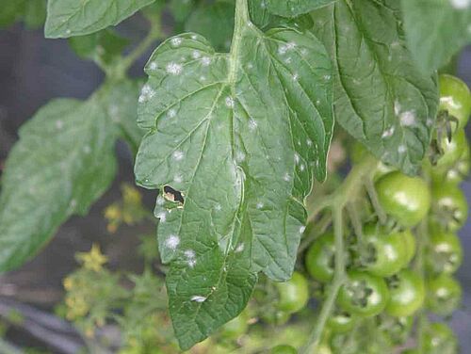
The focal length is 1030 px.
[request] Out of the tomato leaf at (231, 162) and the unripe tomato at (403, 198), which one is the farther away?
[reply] the unripe tomato
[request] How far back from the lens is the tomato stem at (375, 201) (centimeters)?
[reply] 47.1 centimeters
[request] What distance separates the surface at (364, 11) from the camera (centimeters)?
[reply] 43.3 centimeters
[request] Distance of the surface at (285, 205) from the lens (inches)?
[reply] 16.0 inches
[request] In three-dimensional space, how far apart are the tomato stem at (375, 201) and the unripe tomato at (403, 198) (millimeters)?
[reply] 13 millimeters
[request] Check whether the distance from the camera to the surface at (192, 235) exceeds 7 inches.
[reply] yes
